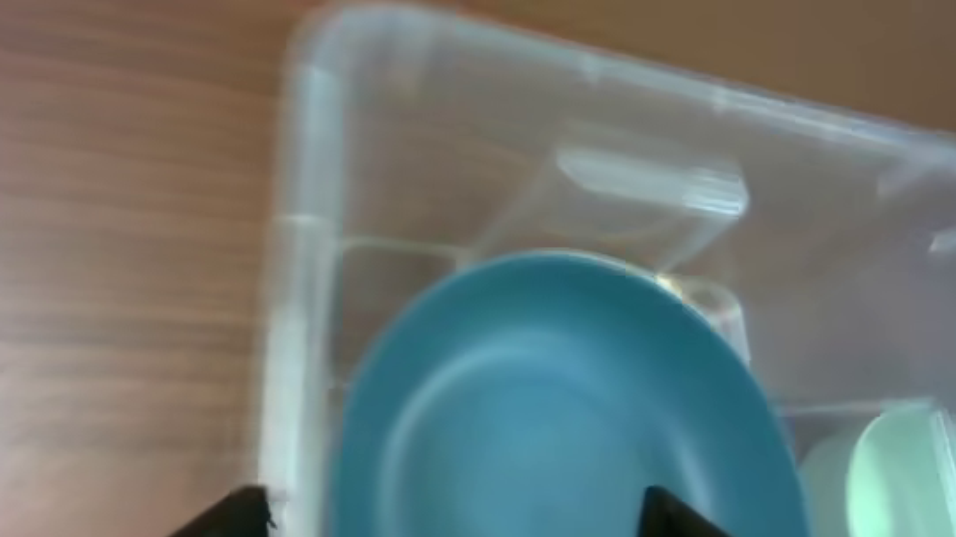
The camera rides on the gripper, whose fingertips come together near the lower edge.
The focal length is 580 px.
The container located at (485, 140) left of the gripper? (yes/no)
No.
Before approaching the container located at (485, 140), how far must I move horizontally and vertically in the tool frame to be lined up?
1.0 cm right, 3.6 cm up.
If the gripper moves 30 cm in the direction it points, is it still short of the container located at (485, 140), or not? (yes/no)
No.
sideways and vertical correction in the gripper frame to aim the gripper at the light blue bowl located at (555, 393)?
4.4 cm right, 7.4 cm down.
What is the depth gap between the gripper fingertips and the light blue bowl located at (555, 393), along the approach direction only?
14.6 cm.
